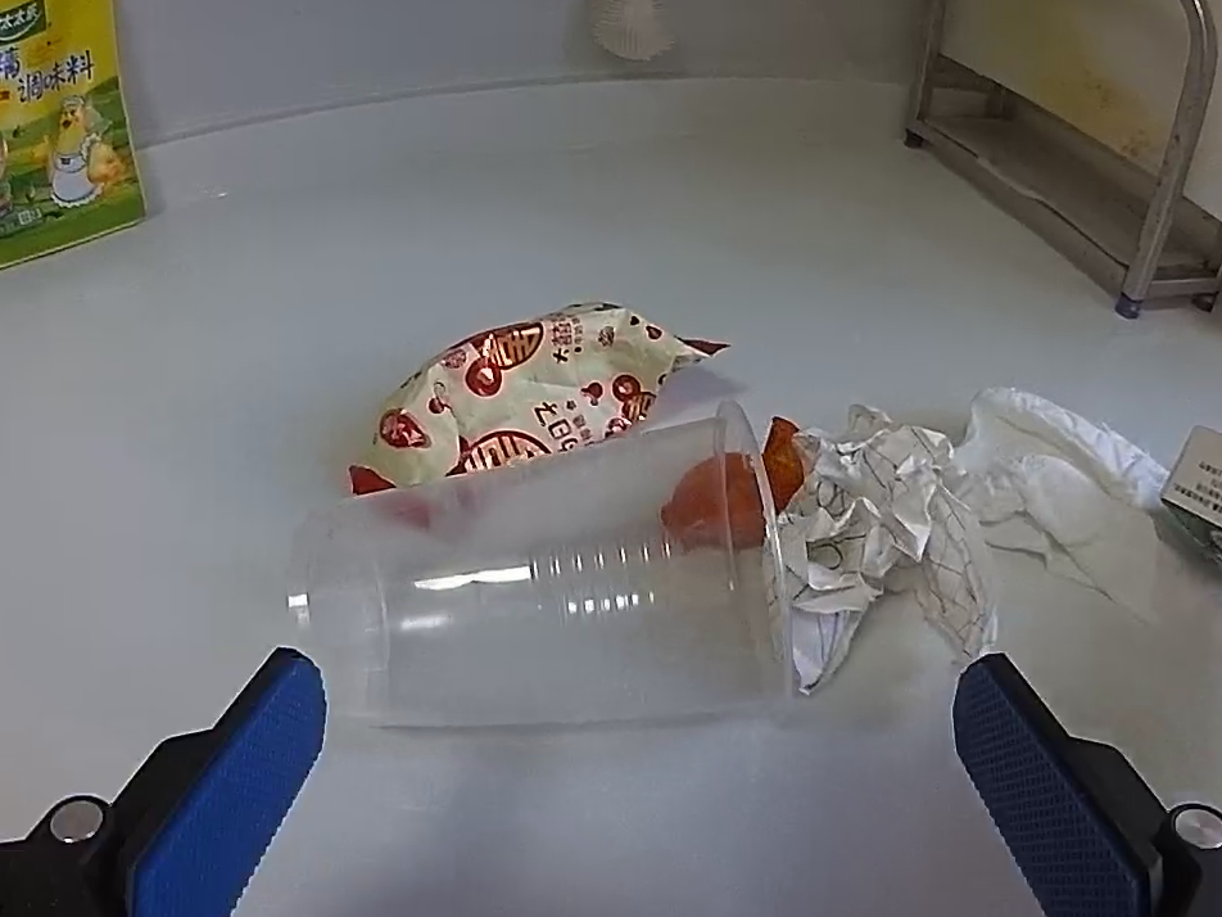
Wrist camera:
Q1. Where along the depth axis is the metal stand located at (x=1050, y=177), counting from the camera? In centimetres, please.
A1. 39.8 cm

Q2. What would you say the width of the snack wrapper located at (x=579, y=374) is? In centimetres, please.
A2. 3.9 cm

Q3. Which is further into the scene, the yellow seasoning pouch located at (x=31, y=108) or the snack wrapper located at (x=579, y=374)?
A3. The yellow seasoning pouch

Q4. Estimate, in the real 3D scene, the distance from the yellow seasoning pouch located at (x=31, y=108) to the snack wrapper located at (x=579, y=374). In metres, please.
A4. 0.377 m

